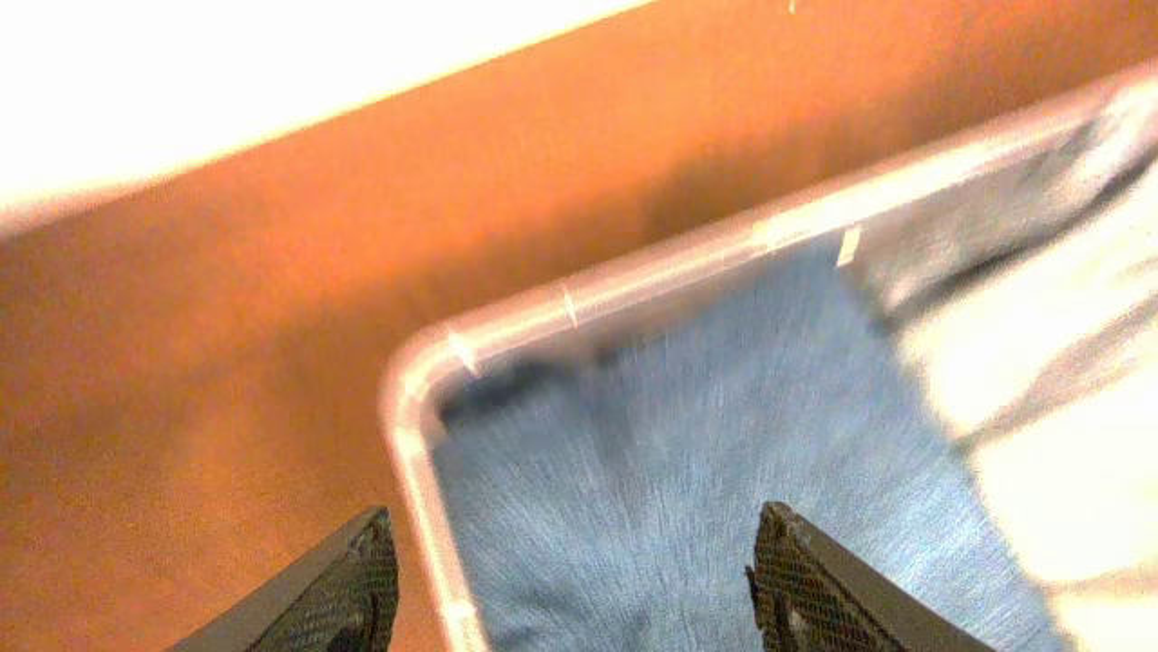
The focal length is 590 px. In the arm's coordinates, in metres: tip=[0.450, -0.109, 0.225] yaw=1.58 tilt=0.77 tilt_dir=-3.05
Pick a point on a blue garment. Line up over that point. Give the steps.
Blue garment: at (612, 462)
Where the gripper would land: (598, 524)
Error right in the image ≈ 0.004 m
Error up in the image ≈ 0.021 m
Image right, in the arm's axes = (cos(yaw), sin(yaw)) = (cos(1.58), sin(1.58)) = (-0.009, 1.000)
Image up, in the arm's axes = (-sin(yaw), cos(yaw)) = (-1.000, -0.009)
Move = error right × image right + error up × image up = 0.004 × (-0.009, 1.000) + 0.021 × (-1.000, -0.009) = (-0.021, 0.004) m
Goal = tip + move = (0.450, -0.109) + (-0.021, 0.004) = (0.429, -0.105) m
Length of the move = √((-0.021)² + 0.004²) = 0.021 m
Lined up already (within 0.02 m)? 0.021 ≥ 0.02, so no
